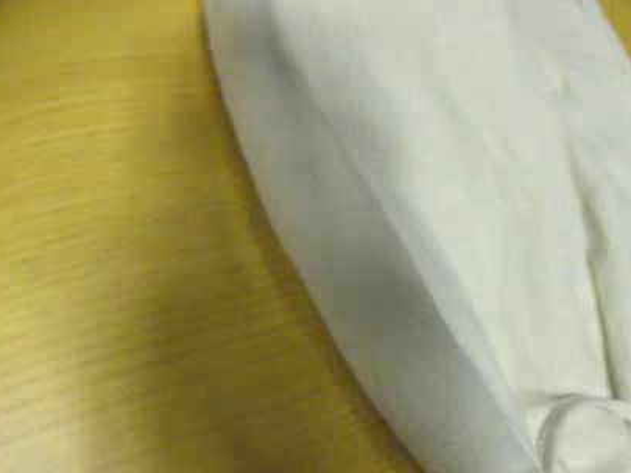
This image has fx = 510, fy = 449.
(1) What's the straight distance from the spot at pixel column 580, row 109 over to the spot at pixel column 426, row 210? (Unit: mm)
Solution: 148 mm
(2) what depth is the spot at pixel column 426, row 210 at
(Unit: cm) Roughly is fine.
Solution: 18 cm
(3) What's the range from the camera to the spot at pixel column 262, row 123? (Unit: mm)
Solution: 161 mm
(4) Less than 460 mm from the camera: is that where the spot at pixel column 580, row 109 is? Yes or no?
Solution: Yes
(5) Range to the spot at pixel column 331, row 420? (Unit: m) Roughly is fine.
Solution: 0.15 m
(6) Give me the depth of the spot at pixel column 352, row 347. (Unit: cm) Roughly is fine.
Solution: 15 cm
